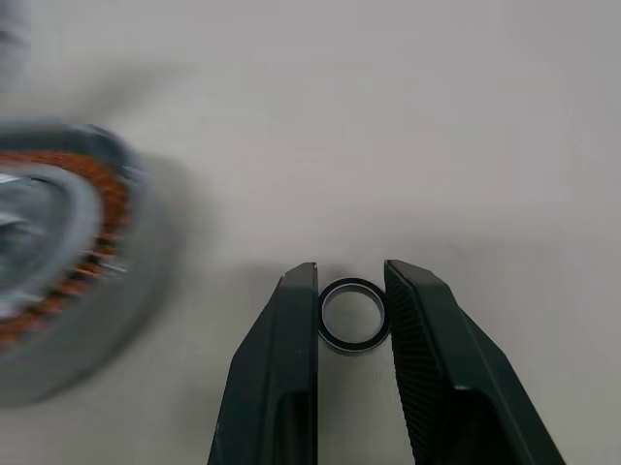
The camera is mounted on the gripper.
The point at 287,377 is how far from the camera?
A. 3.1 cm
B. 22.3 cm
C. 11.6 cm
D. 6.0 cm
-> D
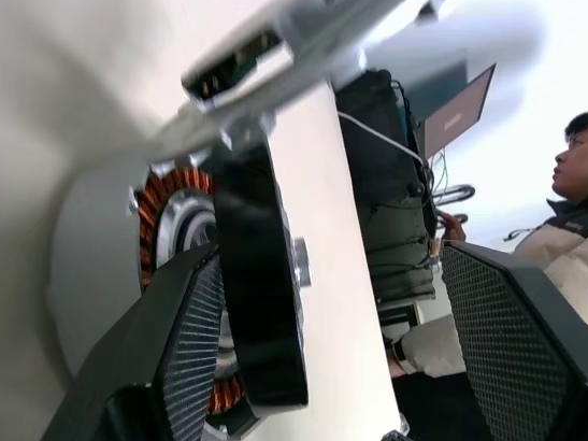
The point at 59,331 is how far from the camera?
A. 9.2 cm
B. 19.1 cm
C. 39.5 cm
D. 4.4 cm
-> A
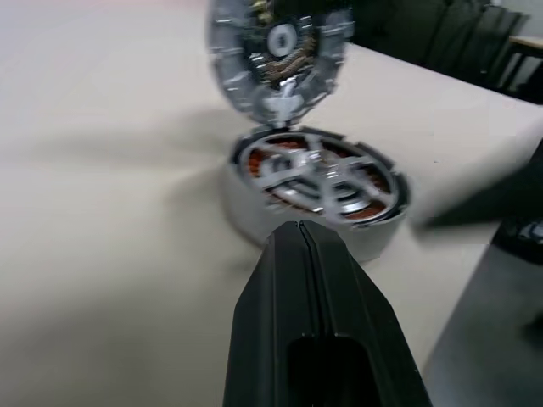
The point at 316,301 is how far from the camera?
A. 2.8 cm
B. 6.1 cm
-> B
